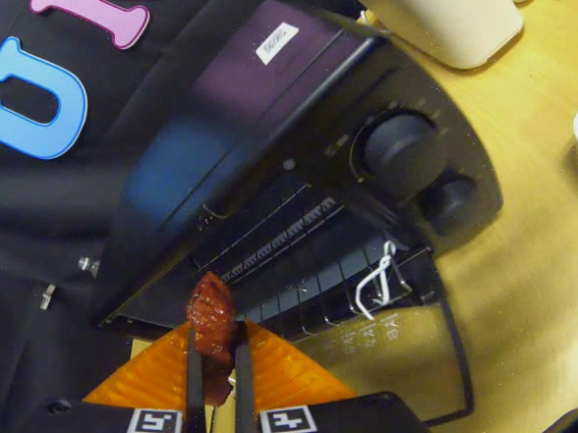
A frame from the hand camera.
Input: Distance from camera: which is greater, the spot at pixel 419,135 or the spot at pixel 90,113?
Output: spot at pixel 90,113
Input: Of the spot at pixel 444,113 and the spot at pixel 414,20, which sits deeper in the scene?
Output: spot at pixel 414,20
Input: How far away does the spot at pixel 30,78 sit from the point where this was shot? Answer in millimetres. Leave out the unit.
Output: 488
Input: does the camera sit more than 900 millimeters from the spot at pixel 42,108
Output: No
Input: the camera and the spot at pixel 167,354 less than 60 millimeters apart?
Output: No
Input: Could you work out the distance between the spot at pixel 167,354 and the spot at pixel 444,113? Answer in millimetres. Leave out the unit.
Output: 159
Input: what is distance between the spot at pixel 90,113 and the spot at pixel 42,108
Answer in millimetres. Leave out the unit.
Output: 129
Input: Please determine how far apart the spot at pixel 419,135 and the spot at pixel 414,20 are. Answer in millimetres. Leave out the unit.
Output: 219
